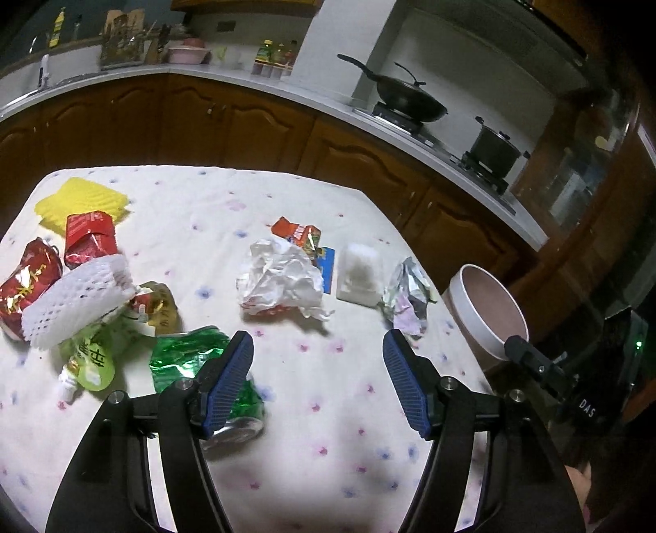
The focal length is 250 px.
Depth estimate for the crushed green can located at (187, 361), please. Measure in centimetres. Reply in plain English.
In this image, the depth of the crushed green can located at (187, 361) is roughly 14.8 cm.
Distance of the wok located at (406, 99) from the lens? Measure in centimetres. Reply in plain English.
In camera coordinates, the wok located at (406, 99) has a depth of 77.8 cm.
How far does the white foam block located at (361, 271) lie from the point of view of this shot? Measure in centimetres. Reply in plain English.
The distance from the camera to the white foam block located at (361, 271) is 28.7 cm.
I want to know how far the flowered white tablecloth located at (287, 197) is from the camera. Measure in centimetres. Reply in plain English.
Measured from the camera, the flowered white tablecloth located at (287, 197) is 39.8 cm away.
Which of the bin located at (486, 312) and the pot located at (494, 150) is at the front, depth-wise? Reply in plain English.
Between the bin located at (486, 312) and the pot located at (494, 150), the one closer to the camera is the bin.
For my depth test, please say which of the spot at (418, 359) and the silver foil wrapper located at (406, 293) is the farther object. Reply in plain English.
Looking at the spot at (418, 359) and the silver foil wrapper located at (406, 293), the one further back is the silver foil wrapper located at (406, 293).
